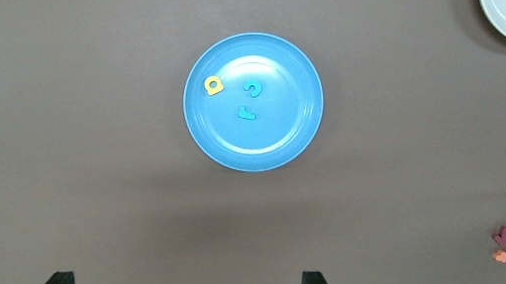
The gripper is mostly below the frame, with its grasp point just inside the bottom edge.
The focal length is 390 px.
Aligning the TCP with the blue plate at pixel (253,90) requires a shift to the right.
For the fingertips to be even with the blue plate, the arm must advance 40cm.
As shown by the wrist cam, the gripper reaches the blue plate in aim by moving up.
